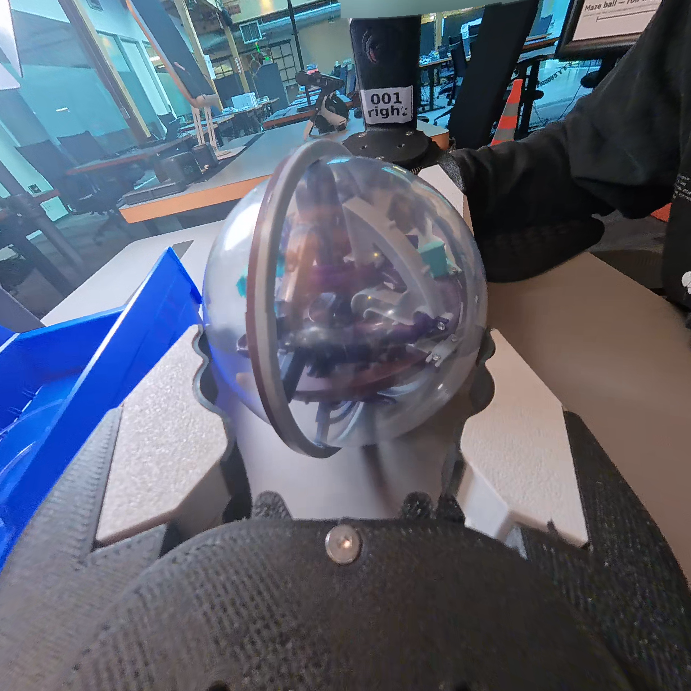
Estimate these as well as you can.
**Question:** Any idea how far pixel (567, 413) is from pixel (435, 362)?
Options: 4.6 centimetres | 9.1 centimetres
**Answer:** 4.6 centimetres

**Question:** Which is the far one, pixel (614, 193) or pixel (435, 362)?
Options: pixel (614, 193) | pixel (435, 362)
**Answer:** pixel (614, 193)

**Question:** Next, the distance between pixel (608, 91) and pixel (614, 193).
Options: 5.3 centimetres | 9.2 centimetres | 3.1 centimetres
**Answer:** 9.2 centimetres

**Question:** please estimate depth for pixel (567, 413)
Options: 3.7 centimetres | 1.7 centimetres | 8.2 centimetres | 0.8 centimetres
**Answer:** 8.2 centimetres

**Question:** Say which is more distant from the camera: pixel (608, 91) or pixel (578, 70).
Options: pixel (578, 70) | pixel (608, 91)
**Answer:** pixel (578, 70)

